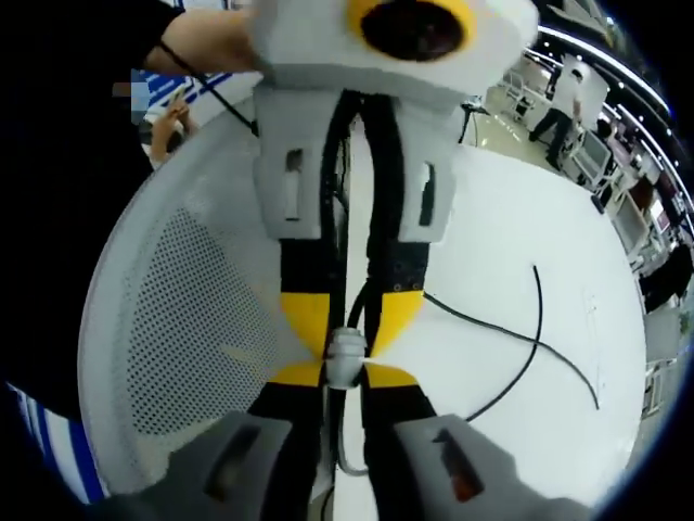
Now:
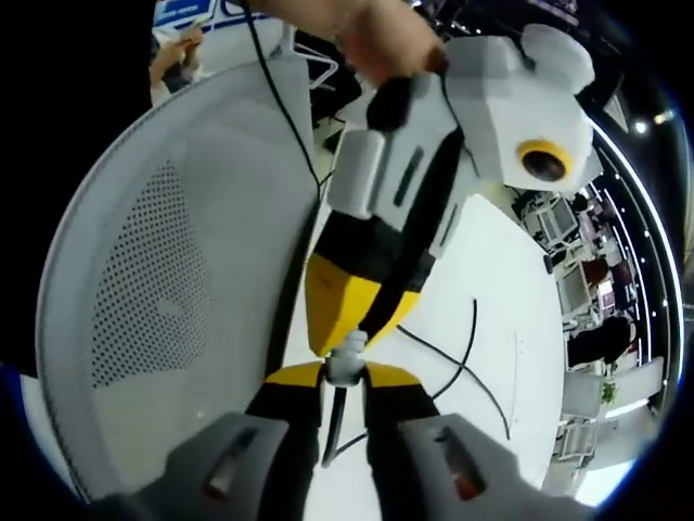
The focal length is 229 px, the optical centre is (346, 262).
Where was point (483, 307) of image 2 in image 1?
[544, 272]
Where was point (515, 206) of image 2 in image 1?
[549, 158]
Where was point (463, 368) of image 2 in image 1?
[538, 344]
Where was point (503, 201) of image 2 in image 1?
[537, 157]
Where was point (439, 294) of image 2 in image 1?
[494, 270]
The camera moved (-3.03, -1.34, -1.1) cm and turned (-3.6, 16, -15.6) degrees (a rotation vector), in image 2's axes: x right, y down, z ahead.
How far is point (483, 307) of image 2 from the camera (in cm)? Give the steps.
Match in image 1: (544, 272)
Lens distortion: too large to triangulate
Depth by eye: about 43.6 cm
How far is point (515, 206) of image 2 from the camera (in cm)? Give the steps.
Match in image 1: (549, 158)
Lens distortion: too large to triangulate
Depth by eye: about 286.9 cm
